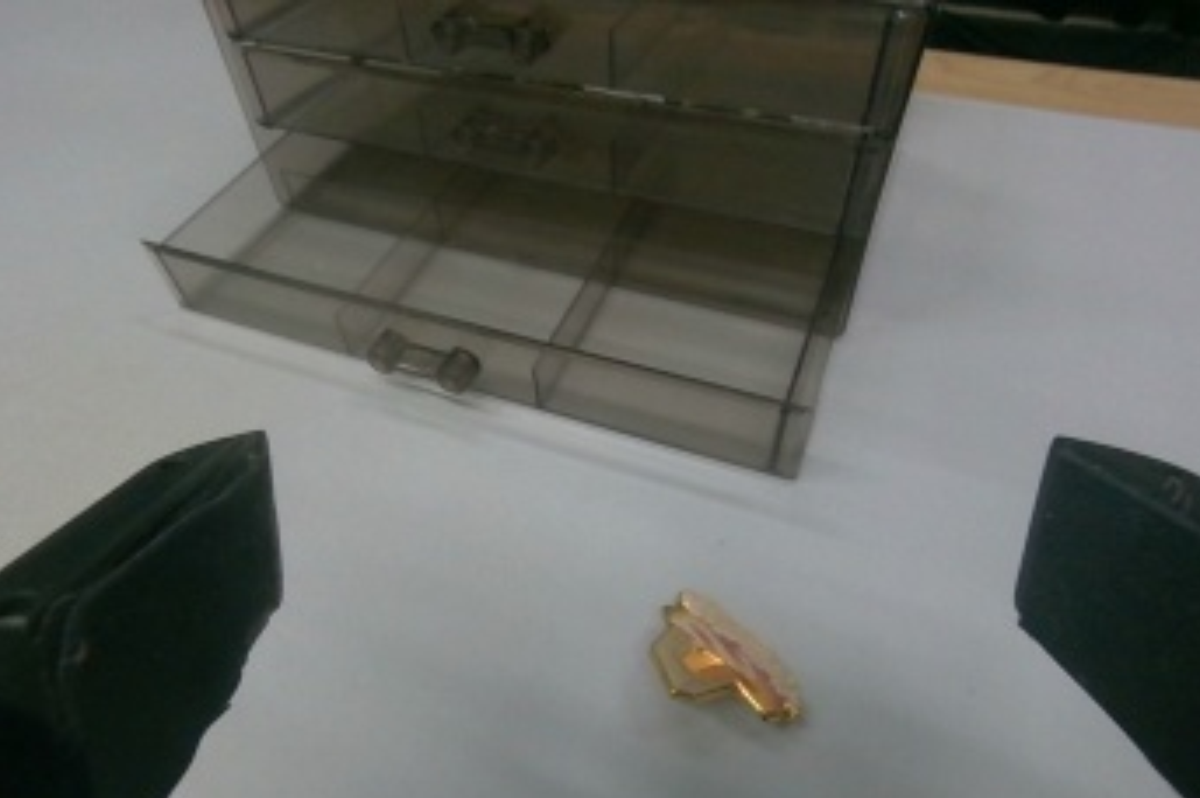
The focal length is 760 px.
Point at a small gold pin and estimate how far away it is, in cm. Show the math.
Position in the image: (715, 663)
Endpoints: (670, 628), (782, 724)
Apparent size = sqrt((782 - 670)^2 + (724 - 628)^2) = 148 px
Real size: about 3.1 cm
Distance = focal length * real size / apparent size = 760 * 3.1 / 148 = 15.9 cm
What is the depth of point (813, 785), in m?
0.163
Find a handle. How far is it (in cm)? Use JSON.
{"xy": [397, 358], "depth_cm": 23.4}
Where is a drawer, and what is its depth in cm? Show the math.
Position in the image: (617, 309)
Endpoints: (190, 220), (822, 358)
Apparent size = sqrt((822 - 190)^2 + (358 - 220)^2) = 647 px
Real size: about 22.5 cm
Distance = focal length * real size / apparent size = 760 * 22.5 / 647 = 26.4 cm
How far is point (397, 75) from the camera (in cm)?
24.8
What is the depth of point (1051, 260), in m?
0.268
